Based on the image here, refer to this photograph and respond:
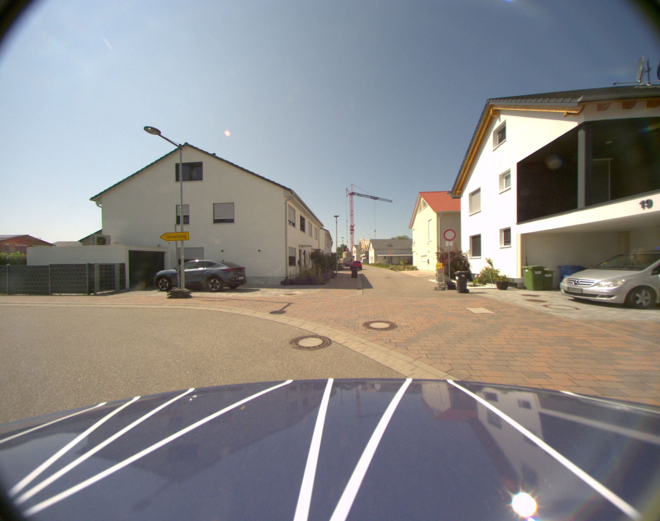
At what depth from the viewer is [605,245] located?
408 inches

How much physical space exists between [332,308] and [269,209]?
9.27 m

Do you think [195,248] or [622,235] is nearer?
[622,235]

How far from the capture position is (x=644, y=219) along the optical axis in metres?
6.00

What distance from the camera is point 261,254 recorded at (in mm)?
14665

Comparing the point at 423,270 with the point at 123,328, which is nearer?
the point at 123,328

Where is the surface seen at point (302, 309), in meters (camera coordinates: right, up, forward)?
(-0.94, -1.54, 7.69)

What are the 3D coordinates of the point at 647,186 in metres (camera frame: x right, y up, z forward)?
(12.81, 3.10, 9.37)

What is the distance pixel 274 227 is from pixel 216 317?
336 inches

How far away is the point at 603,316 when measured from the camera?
6.09 m

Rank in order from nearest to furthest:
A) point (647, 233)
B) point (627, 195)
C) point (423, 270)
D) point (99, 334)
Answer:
point (99, 334)
point (647, 233)
point (627, 195)
point (423, 270)

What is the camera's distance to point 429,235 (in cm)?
2437

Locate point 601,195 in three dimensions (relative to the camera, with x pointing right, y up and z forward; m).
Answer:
(12.27, 3.07, 10.54)

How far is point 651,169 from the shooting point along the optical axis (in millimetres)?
9256

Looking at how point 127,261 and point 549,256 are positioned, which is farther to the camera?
point 127,261

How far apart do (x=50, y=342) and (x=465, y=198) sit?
19867mm

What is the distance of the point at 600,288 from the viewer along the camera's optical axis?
6467 millimetres

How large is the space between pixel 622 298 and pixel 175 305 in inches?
544

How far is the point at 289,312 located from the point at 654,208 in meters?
9.95

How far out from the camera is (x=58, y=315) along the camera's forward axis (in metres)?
7.62

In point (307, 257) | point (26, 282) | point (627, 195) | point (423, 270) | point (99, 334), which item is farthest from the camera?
point (423, 270)

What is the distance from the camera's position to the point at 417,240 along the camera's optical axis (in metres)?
28.8

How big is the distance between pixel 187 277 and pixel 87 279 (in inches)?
169
